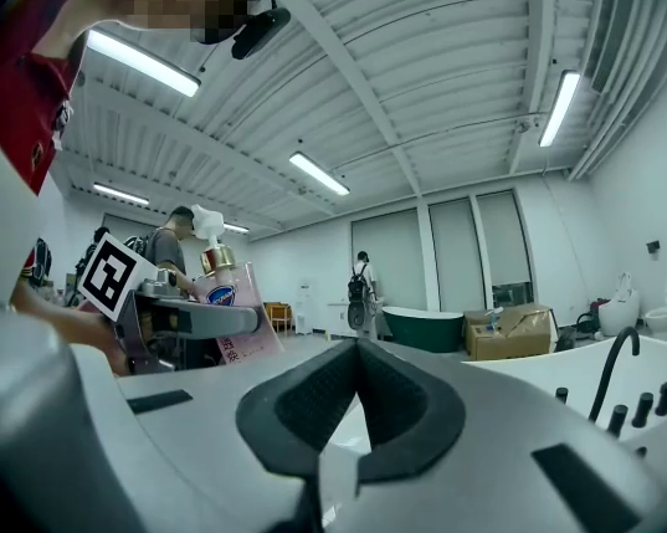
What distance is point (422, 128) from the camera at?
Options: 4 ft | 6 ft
6 ft

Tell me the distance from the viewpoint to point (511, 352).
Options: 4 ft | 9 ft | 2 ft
4 ft

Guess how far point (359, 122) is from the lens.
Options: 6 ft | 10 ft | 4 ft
6 ft

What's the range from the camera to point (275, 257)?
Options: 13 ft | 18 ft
18 ft

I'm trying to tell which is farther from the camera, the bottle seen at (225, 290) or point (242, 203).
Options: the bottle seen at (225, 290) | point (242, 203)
point (242, 203)

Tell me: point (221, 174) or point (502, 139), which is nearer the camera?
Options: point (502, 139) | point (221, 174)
point (502, 139)

